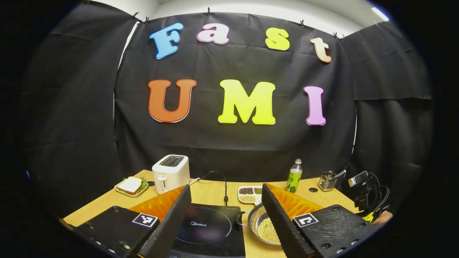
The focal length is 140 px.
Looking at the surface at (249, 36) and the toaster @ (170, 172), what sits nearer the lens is the toaster @ (170, 172).
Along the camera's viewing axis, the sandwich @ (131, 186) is 441 millimeters out.
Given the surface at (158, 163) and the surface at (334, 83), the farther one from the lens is the surface at (334, 83).
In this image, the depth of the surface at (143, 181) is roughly 513 millimeters.
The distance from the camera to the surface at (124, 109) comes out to 717 millimeters.
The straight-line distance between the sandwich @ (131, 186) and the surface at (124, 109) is 567 millimeters.
